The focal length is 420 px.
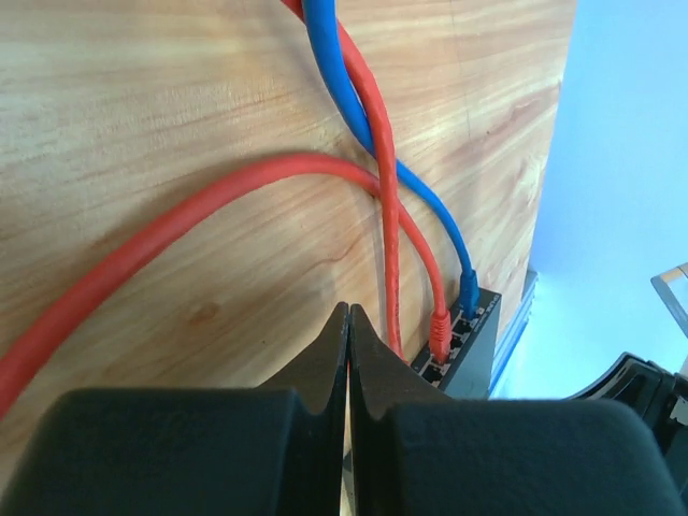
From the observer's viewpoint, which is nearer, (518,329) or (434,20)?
(434,20)

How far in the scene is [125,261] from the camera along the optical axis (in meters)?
0.083

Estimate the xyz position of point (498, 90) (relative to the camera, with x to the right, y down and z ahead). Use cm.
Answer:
(8.9, -10.3, 25.1)

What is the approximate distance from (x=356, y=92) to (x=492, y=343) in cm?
24.5

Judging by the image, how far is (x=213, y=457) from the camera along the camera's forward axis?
30 millimetres

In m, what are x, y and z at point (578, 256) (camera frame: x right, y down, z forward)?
(0.289, -0.006, 0.529)

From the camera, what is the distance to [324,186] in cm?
13.7

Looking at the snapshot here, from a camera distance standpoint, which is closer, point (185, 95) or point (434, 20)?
point (185, 95)

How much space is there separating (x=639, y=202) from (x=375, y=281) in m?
0.413

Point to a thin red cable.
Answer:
(389,259)

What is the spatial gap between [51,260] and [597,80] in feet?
1.600

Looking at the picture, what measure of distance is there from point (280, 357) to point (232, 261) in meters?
0.044

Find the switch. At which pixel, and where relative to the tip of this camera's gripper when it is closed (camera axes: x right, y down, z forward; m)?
(475,342), offset (0.081, 0.032, 0.119)

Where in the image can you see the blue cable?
(355,119)

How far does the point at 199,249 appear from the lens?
10.3 cm

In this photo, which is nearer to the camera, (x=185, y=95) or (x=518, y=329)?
(x=185, y=95)

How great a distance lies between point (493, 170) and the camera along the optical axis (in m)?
0.286

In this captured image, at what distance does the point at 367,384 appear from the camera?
8.3 centimetres

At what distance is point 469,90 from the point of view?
0.215m

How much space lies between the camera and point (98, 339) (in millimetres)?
87
